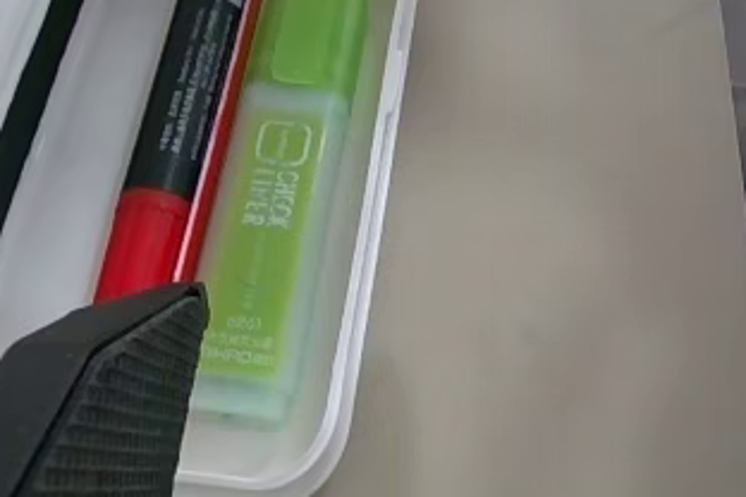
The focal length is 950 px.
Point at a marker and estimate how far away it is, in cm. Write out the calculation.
Pixel: (187, 91)
Opposite edges: (151, 89), (216, 107)
Size in the image = √((216 - 151)² + (107 - 89)²) = 67 px
Physical size ≈ 1.5 cm
Distance = focal length · physical size / size in the image = 950 · 1.5 / 67 = 21.3 cm
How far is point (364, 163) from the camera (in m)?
0.228
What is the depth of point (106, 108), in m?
0.228
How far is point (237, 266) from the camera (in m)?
0.213
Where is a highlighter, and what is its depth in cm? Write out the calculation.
Pixel: (261, 264)
Opposite edges: (221, 187), (329, 208)
Size in the image = √((329 - 221)² + (208 - 187)²) = 110 px
Physical size ≈ 2.6 cm
Distance = focal length · physical size / size in the image = 950 · 2.6 / 110 = 22.5 cm
